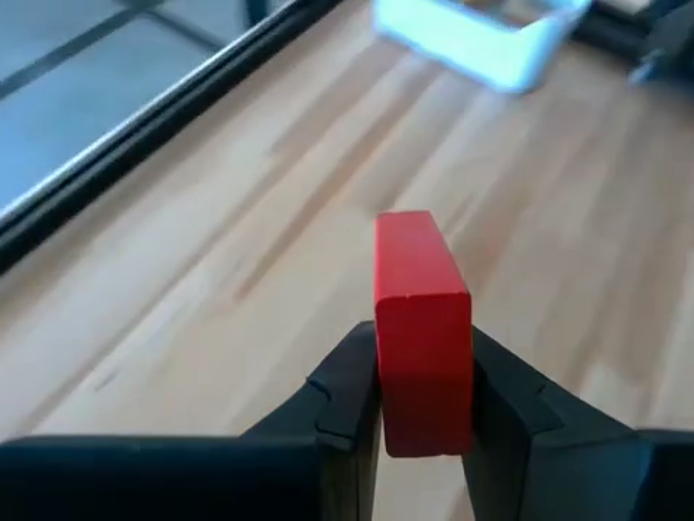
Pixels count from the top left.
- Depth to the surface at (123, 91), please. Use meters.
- about 1.710 meters
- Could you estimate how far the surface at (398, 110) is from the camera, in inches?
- about 16.9 inches
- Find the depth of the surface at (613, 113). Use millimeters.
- about 448 millimeters
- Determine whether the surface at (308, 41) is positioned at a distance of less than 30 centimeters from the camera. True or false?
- false
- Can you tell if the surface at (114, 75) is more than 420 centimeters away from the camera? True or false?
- false
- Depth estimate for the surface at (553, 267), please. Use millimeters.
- about 351 millimeters
